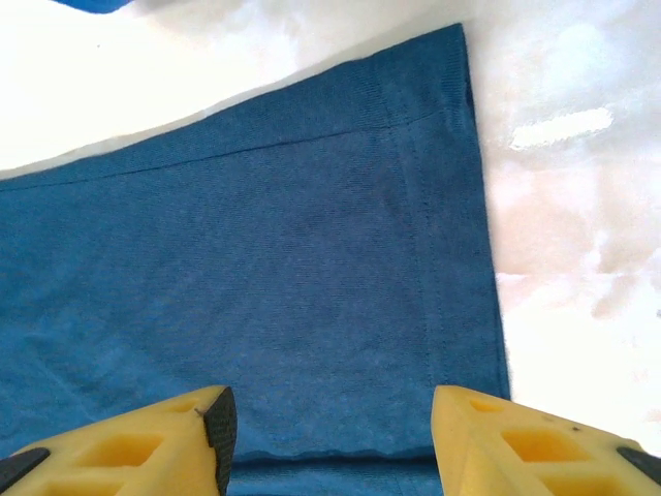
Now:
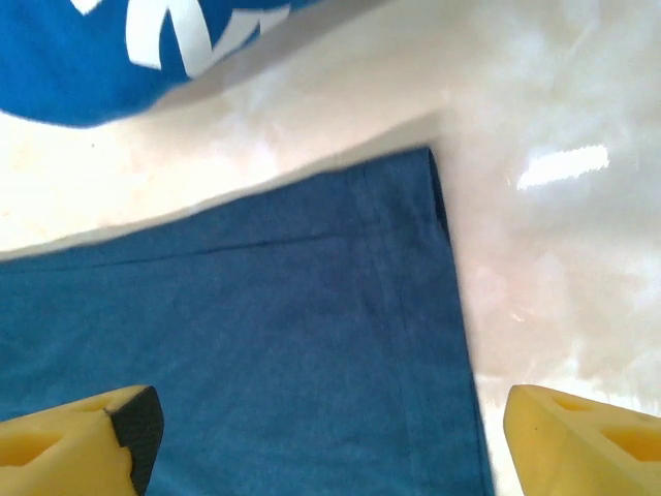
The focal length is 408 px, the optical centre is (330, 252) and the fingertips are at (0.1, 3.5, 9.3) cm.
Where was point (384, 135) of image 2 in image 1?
[413, 18]
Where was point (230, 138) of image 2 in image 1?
[248, 31]
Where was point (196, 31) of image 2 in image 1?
out of view
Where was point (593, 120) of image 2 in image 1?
out of view
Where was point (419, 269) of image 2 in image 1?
[445, 161]
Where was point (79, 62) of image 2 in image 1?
out of view
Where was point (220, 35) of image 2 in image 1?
out of view
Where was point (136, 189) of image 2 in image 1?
[148, 92]
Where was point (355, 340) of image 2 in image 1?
[376, 242]
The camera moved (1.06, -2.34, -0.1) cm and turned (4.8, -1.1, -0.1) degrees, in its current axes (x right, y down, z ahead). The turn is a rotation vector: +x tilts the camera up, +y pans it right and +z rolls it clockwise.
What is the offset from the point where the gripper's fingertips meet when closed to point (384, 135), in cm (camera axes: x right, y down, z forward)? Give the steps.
Match in image 1: (413, 18)
Lens distortion: small
With the camera's turn undone = (413, 18) rotated by (-4.8, 1.1, 0.1) degrees = (418, 61)
Parallax in y = 61 − 135 = -74 px
Pixels from centre = 61 − 252 = -191 px
Depth = (focal length × move down − pixels from centre × move ahead) ÷ parallax = (408 × (-2.34) − (-191) × (-0.1)) ÷ (-74) = (-954.72 − 19.1) ÷ (-74) = -973.82 ÷ (-74) = 13.2 cm
Right of the camera = (x − centre x) × depth ÷ focal length = (384 − 330) × 13.2 ÷ 408 = 1.7 cm
Down from the camera = (y − centre y) × depth ÷ focal length = (135 − 252) × 13.2 ÷ 408 = -3.8 cm
From the fingertips = (right, down, depth) − fingertips = (1.7, -3.8, 13.2) − (0.1, 3.5, 9.3) = (1.6, -7.3, 3.9) cm
Between the fingers? no
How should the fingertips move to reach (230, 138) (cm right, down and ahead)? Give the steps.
Match in image 1: (248, 31)
Lens distortion: small
With the camera's turn undone = (248, 31) rotated by (-4.8, 1.1, 0.1) degrees = (260, 74)
Parallax in y = 74 − 138 = -64 px
Pixels from centre = 74 − 252 = -178 px
Depth = (focal length × move down − pixels from centre × move ahead) ÷ parallax = (408 × (-2.34) − (-178) × (-0.1)) ÷ (-64) = (-954.72 − 17.8) ÷ (-64) = -972.52 ÷ (-64) = 15.2 cm
Right of the camera = (x − centre x) × depth ÷ focal length = (230 − 330) × 15.2 ÷ 408 = -3.7 cm
Down from the camera = (y − centre y) × depth ÷ focal length = (138 − 252) × 15.2 ÷ 408 = -4.2 cm
From the fingertips = (right, down, depth) − fingertips = (-3.7, -4.2, 15.2) − (0.1, 3.5, 9.3) = (-3.8, -7.7, 5.9) cm
Between the fingers? no
